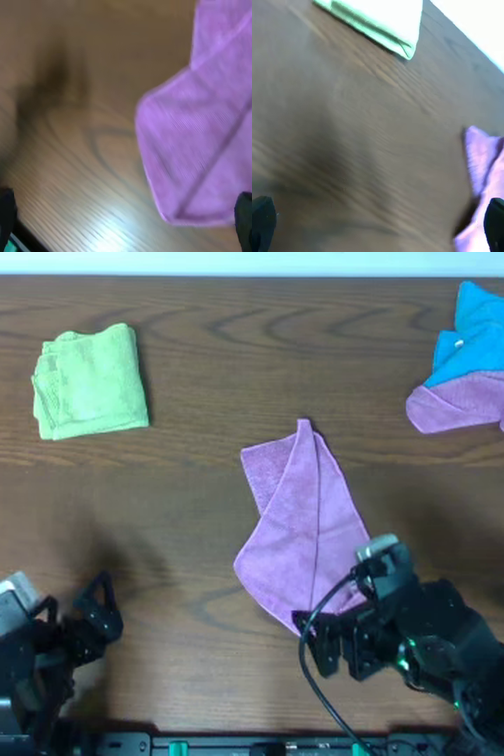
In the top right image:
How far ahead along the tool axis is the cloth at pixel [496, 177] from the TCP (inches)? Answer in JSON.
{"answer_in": 9.1}
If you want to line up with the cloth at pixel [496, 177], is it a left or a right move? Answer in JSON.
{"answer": "right"}
